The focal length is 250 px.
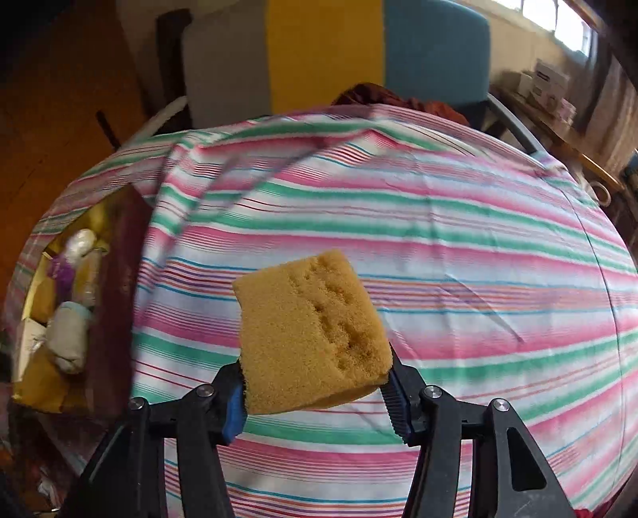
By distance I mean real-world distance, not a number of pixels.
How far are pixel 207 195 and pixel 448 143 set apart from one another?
34.4 cm

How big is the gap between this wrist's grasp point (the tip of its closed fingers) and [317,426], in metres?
0.065

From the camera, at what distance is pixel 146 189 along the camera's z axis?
0.298 meters

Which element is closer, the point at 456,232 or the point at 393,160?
the point at 456,232

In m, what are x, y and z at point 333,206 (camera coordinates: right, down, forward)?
(0.016, -0.073, 0.239)

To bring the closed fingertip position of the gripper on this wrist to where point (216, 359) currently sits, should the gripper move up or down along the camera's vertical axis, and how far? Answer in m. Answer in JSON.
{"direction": "down", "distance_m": 0.025}

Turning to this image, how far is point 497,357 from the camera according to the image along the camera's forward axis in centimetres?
15.5

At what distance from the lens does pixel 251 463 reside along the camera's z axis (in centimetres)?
13.0

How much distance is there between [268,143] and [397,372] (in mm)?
318

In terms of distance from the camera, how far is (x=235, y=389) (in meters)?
0.077

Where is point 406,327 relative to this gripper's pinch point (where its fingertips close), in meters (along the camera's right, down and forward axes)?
(0.067, 0.001, 0.047)

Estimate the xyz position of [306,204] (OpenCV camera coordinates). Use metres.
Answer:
(-0.011, -0.076, 0.242)

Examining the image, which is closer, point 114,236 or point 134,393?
point 134,393

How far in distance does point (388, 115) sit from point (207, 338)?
0.353 m

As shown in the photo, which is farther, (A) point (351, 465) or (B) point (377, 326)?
(A) point (351, 465)

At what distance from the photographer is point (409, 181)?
0.838 feet

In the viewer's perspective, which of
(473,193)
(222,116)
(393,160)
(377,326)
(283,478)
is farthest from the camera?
(222,116)

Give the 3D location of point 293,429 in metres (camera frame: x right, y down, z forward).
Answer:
(-0.016, 0.102, 0.143)

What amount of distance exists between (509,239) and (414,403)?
244 mm

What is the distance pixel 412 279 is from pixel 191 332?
18.8cm

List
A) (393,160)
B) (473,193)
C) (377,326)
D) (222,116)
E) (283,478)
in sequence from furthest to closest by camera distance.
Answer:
(222,116), (393,160), (473,193), (283,478), (377,326)

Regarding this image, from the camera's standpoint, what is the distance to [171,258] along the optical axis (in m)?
0.201

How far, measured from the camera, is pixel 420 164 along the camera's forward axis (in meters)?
0.272

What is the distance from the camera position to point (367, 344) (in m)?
0.090

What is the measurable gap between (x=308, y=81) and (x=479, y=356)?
0.848 meters

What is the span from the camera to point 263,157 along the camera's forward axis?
0.288 metres

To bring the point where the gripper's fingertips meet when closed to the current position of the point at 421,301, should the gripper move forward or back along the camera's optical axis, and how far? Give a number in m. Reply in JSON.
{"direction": "forward", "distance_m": 0.057}
